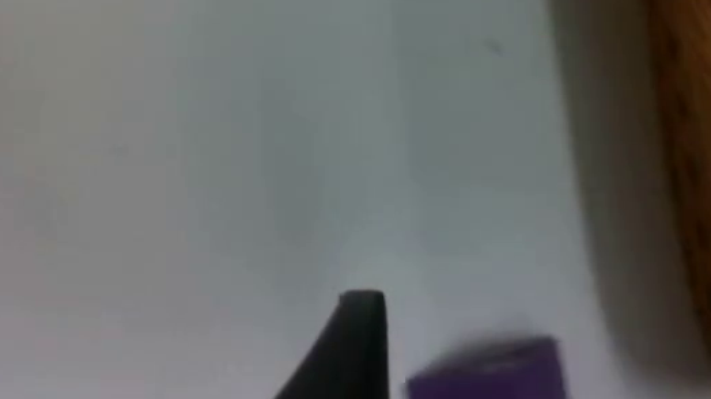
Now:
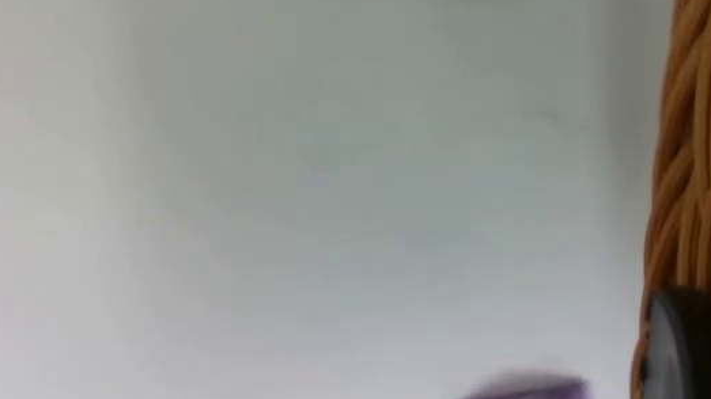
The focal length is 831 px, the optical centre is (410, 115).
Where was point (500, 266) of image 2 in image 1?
[452, 212]
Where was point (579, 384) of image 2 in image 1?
[551, 343]
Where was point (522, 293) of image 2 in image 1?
[479, 242]
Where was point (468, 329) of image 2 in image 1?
[421, 284]
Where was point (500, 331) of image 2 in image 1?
[458, 286]
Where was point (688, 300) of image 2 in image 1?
on the gripper
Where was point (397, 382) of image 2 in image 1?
hidden
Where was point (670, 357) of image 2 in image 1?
on the gripper
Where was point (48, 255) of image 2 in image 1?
out of view
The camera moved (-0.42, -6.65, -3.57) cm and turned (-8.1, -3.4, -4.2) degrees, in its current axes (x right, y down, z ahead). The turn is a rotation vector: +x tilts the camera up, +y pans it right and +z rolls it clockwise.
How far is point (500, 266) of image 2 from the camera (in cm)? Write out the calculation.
Same point in image 1: (452, 212)
Lens distortion: small
Corrected for the turn = (452, 212) rotated by (8.1, 3.4, 4.2) degrees = (498, 99)
Parallax in y = 99 − 266 = -167 px
Pixels from centre = 99 − 115 = -16 px
Depth = (focal length × move down − pixels from centre × move ahead) ÷ parallax = (831 × (-6.65) − (-16) × (-3.57)) ÷ (-167) = (-5526.15 − 57.12) ÷ (-167) = -5583.27 ÷ (-167) = 33.4 cm
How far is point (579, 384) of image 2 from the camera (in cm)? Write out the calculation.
Same point in image 1: (551, 343)
Lens distortion: small
Corrected for the turn = (551, 343) rotated by (8.1, 3.4, 4.2) degrees = (585, 234)
Parallax in y = 234 − 384 = -150 px
Pixels from centre = 234 − 115 = 119 px
Depth = (focal length × move down − pixels from centre × move ahead) ÷ parallax = (831 × (-6.65) − 119 × (-3.57)) ÷ (-150) = (-5526.15 − (-424.83)) ÷ (-150) = -5101.32 ÷ (-150) = 34.0 cm
